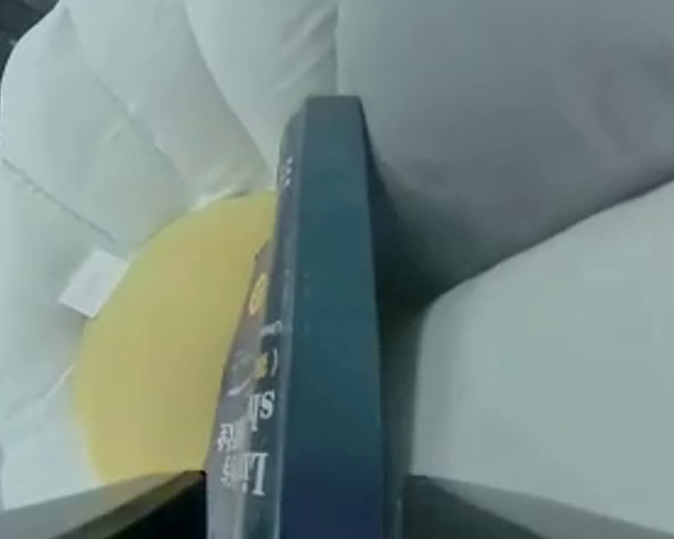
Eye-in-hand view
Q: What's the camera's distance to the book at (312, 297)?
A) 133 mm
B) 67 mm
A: A
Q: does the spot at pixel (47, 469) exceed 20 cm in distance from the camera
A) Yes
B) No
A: A
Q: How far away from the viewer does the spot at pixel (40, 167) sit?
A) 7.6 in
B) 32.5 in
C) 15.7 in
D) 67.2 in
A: C
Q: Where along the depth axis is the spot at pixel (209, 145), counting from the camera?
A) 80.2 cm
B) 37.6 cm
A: B
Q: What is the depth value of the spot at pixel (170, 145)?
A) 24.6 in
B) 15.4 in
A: B
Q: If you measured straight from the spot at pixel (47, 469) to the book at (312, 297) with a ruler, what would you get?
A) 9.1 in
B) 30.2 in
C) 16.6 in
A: C
